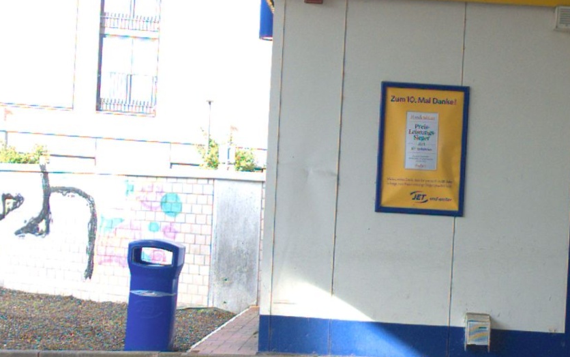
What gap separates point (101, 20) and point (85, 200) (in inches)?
993

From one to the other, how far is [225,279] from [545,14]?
6357 mm

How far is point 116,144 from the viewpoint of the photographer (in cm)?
4007

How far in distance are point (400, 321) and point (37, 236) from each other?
28.5 ft

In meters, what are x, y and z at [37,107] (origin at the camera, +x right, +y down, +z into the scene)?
(-8.66, -2.35, 39.71)

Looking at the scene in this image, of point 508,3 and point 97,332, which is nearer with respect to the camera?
point 508,3

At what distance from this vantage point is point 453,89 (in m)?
9.20

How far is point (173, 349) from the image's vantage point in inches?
374

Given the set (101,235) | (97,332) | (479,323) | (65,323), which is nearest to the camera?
(479,323)

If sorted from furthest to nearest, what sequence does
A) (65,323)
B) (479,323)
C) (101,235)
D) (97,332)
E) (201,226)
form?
(101,235), (201,226), (65,323), (97,332), (479,323)

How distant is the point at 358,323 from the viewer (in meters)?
9.25

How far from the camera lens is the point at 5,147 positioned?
39.1m

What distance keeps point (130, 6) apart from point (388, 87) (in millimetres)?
32233

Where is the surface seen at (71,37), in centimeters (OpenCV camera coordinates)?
(-749, -471, 4000)

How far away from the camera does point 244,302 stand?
1414 centimetres

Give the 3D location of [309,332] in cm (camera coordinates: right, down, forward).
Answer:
(21, 123, 924)

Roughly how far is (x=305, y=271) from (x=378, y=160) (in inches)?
42.9

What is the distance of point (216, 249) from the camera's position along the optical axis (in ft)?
46.7

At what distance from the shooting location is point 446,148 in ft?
30.0

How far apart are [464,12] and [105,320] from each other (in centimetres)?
544

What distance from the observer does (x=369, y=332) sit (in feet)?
30.2
